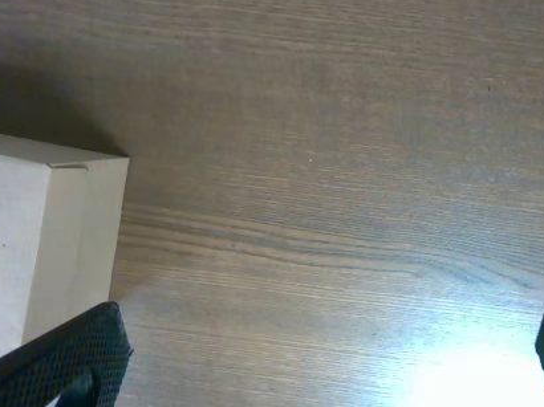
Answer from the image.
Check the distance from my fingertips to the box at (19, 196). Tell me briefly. Something like 9.8 in.
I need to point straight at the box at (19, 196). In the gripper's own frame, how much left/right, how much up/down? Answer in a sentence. Go 7.5 in left and 2.0 in down.
